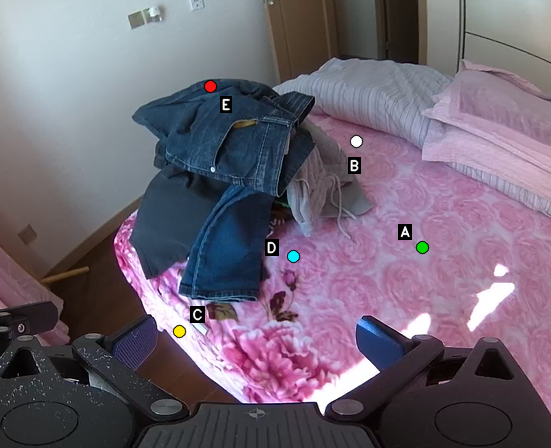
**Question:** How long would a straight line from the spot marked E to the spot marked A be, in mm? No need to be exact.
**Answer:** 594 mm

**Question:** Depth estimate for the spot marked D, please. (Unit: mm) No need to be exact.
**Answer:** 646 mm

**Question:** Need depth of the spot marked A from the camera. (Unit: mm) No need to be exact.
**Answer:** 633 mm

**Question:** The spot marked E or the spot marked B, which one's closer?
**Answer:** the spot marked E

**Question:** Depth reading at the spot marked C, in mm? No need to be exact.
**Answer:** 640 mm

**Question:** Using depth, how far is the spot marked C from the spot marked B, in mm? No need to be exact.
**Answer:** 783 mm

